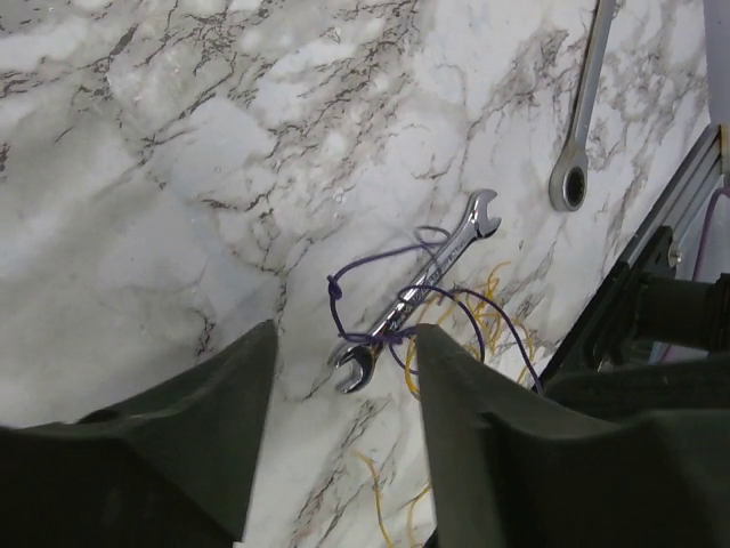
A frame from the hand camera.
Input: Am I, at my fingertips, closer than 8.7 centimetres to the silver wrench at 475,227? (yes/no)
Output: no
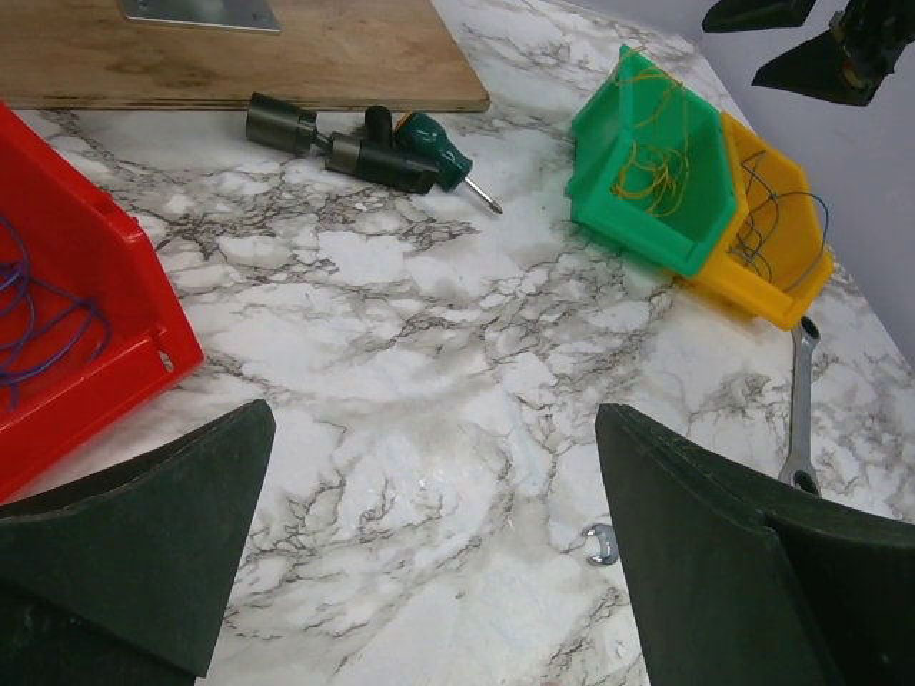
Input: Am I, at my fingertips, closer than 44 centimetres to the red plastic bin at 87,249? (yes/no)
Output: yes
